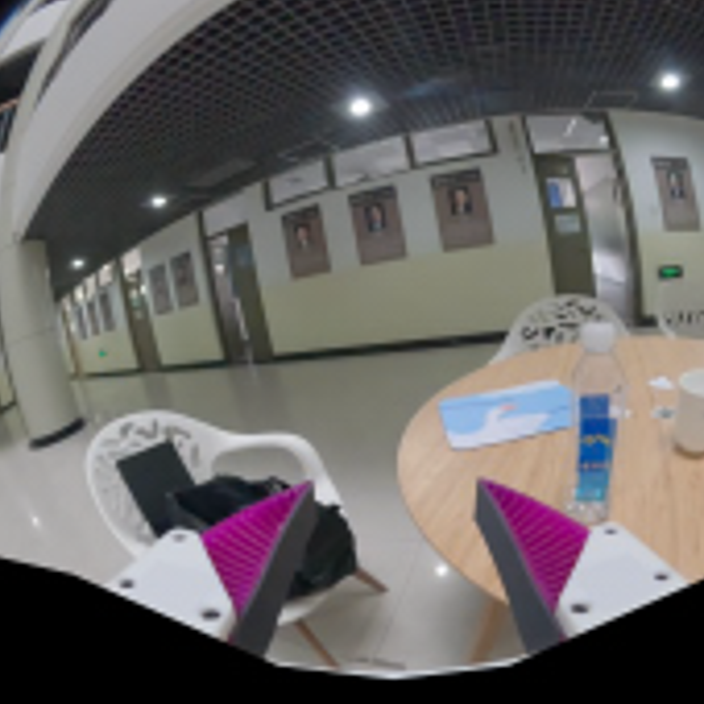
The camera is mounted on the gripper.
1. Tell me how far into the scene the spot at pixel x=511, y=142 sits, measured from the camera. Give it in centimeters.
337.7 cm
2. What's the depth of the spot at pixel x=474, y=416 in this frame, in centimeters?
62.3 cm
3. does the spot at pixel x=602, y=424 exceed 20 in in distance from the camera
no
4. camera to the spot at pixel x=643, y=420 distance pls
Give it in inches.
17.0 in
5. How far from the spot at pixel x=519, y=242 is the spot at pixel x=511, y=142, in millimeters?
1217 mm
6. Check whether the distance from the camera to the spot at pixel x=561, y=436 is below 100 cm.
yes
